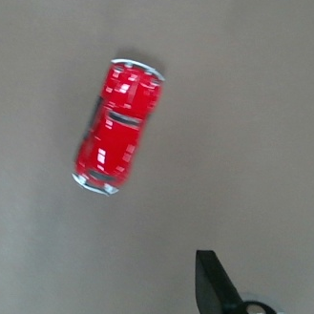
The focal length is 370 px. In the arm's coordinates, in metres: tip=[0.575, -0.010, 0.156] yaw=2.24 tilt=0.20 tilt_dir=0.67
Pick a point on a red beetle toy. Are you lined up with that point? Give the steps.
Red beetle toy: at (120, 127)
Where the gripper would land: (98, 149)
Gap right in the picture ≈ 0.018 m
Gap up in the picture ≈ 0.019 m
Picture right, in the arm's axes = (cos(yaw), sin(yaw)) = (cos(2.24), sin(2.24)) = (-0.620, 0.784)
Picture up, in the arm's axes = (-sin(yaw), cos(yaw)) = (-0.784, -0.620)
Move = gap right × picture right + gap up × picture up = 0.018 × (-0.620, 0.784) + 0.019 × (-0.784, -0.620) = (-0.026, 0.002) m
Target = tip + move = (0.575, -0.010) + (-0.026, 0.002) = (0.549, -0.008) m
Length of the move = √((-0.026)² + 0.002²) = 0.026 m
Lined up (within 0.02 m)? 0.026 ≥ 0.02, so no
